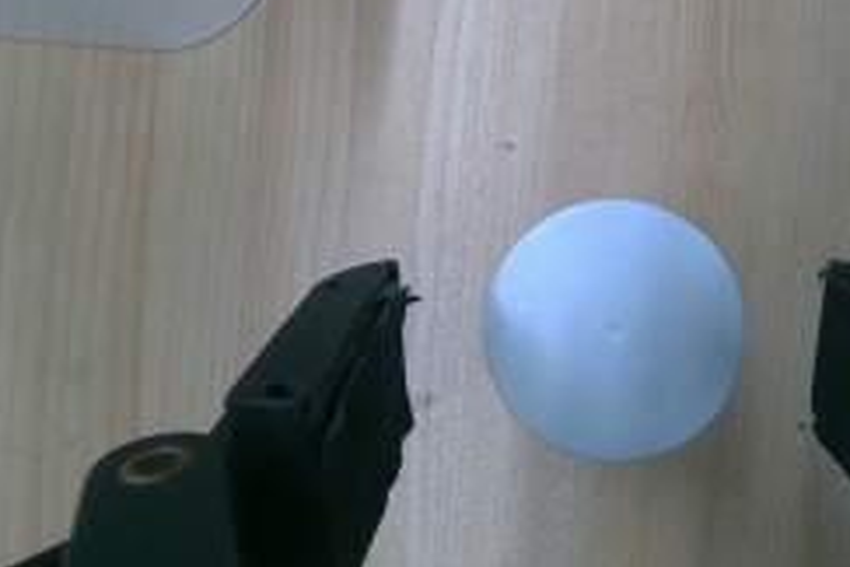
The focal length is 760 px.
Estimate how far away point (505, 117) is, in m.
0.173
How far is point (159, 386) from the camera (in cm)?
17.9
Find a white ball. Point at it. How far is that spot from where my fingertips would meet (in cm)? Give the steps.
Where the fingertips would meet: pixel (596, 323), depth ≈ 11.4 cm
White ball: pixel (617, 327), depth ≈ 11.5 cm
Ahead = object depth - fingertip depth = 11.5 - 11.4 = 0.1 cm
Right of the fingertips ≈ 0.3 cm
Down from the fingertips ≈ 0.1 cm
Straight-line distance = sqrt(ahead^2 + right^2 + down^2) = sqrt(0.1^2 + 0.3^2 + 0.1^2) = 0.3 cm
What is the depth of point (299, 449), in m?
0.069
